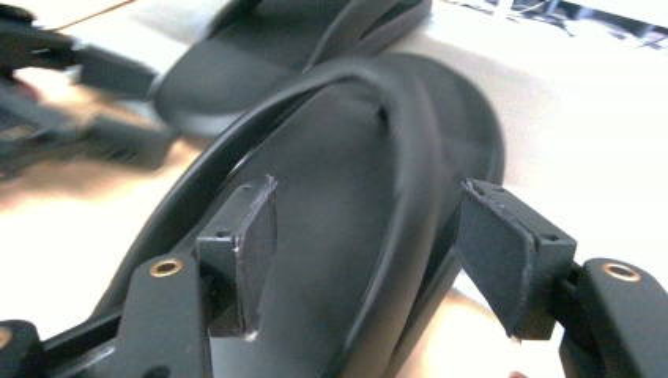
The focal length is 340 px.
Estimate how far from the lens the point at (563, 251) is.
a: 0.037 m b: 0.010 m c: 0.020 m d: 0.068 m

d

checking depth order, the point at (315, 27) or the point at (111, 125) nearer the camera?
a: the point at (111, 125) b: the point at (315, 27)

a

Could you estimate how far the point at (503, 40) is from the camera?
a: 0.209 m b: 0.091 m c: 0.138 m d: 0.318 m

d

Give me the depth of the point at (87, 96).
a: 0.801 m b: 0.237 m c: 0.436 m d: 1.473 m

b

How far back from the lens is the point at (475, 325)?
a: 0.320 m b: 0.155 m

b

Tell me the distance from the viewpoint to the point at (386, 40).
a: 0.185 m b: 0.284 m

b

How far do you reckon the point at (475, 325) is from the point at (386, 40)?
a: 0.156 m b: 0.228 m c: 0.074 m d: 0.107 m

b

